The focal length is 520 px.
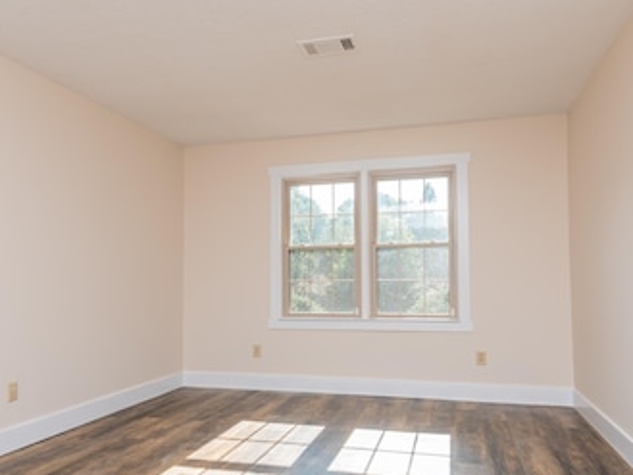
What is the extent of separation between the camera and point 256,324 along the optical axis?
493 centimetres

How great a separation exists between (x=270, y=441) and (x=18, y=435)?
1531mm

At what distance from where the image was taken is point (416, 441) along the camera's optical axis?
3.19 m

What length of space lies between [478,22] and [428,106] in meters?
1.33

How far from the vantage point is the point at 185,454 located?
9.78 feet

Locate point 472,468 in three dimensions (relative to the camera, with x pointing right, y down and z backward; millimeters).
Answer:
(841, 1248, -2717)

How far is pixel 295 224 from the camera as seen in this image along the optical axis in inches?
199

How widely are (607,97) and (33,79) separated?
11.9 ft

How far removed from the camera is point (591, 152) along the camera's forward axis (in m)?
3.59

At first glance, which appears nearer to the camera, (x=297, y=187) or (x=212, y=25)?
(x=212, y=25)

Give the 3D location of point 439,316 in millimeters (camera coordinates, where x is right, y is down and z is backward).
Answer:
(1096, 709, -4558)

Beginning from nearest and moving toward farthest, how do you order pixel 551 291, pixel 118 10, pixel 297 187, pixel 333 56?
pixel 118 10 → pixel 333 56 → pixel 551 291 → pixel 297 187

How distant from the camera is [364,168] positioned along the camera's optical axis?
476 centimetres

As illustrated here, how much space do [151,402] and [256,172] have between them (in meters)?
2.30

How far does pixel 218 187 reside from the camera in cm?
516

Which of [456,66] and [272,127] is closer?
[456,66]

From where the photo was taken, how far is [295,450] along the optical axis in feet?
9.93

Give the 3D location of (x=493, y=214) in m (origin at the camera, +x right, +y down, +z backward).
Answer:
(1.52, -0.19, -4.43)

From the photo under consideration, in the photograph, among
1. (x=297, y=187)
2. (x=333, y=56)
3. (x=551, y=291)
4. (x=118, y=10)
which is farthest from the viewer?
(x=297, y=187)

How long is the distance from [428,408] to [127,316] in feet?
8.38

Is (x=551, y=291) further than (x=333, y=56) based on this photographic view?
Yes

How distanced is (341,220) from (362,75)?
167 cm

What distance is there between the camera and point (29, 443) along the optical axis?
3208 millimetres
